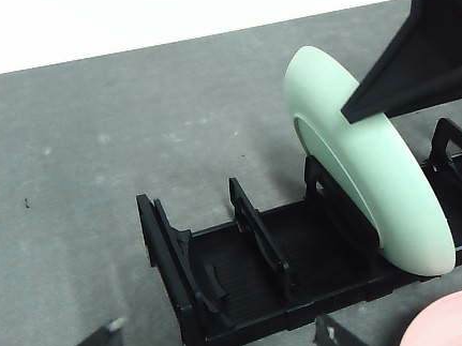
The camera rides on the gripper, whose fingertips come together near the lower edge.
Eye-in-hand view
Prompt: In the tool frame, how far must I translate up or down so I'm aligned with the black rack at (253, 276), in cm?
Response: down by 12.5 centimeters

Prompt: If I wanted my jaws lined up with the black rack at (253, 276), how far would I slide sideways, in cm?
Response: right by 2.8 centimeters

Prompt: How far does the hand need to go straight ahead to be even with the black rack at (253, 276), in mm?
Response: roughly 270 millimeters

